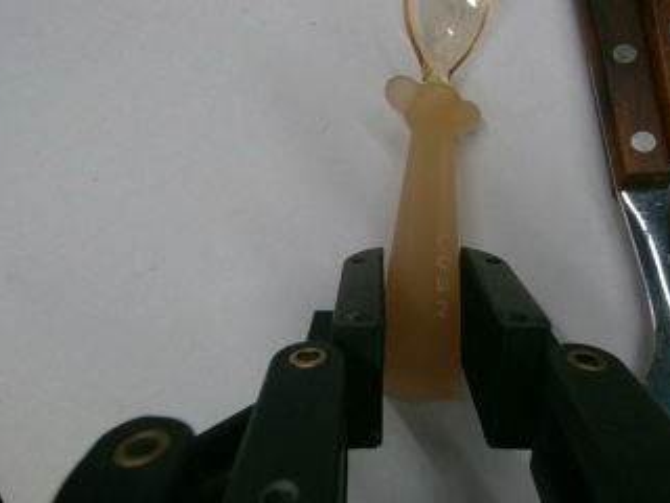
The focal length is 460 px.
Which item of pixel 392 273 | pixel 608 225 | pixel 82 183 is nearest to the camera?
pixel 392 273

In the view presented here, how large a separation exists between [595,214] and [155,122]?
12.2 cm

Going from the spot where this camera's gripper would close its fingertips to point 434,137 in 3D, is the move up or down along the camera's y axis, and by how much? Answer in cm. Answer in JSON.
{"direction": "up", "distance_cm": 3.1}

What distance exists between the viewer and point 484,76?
0.13 m

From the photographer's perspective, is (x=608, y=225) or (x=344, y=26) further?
(x=344, y=26)

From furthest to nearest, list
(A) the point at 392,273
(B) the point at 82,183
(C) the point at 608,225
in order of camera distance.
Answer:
(B) the point at 82,183 → (C) the point at 608,225 → (A) the point at 392,273

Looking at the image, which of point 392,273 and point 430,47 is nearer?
point 392,273

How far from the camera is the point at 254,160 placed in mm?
126

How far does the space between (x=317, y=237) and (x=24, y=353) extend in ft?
0.25

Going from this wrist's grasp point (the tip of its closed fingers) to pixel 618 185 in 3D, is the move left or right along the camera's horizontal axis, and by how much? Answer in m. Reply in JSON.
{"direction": "right", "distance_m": 0.052}

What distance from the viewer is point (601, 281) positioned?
0.10 meters

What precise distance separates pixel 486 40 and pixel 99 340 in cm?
13.2

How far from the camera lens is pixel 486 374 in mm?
71

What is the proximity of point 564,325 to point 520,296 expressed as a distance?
0.04 m

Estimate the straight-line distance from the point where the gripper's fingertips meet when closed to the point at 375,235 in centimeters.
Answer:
1.4

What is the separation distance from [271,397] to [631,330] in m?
0.09

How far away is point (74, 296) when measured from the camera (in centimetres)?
11.9

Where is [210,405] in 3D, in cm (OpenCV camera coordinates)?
(-2.8, 3.5, 10.7)

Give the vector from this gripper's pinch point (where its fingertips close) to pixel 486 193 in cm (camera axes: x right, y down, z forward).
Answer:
(2.1, -2.2, 0.4)

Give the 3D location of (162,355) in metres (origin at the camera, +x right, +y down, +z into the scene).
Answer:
(-0.041, 0.025, 0.112)

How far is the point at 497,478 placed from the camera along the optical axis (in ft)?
0.31

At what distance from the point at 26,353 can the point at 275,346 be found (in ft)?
0.20

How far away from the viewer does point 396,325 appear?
0.08 m

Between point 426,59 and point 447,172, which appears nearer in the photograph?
point 447,172

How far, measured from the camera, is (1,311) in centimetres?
12.0

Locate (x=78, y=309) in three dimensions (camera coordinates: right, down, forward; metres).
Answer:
(-0.063, 0.014, 0.118)

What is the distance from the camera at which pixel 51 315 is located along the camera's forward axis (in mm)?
118
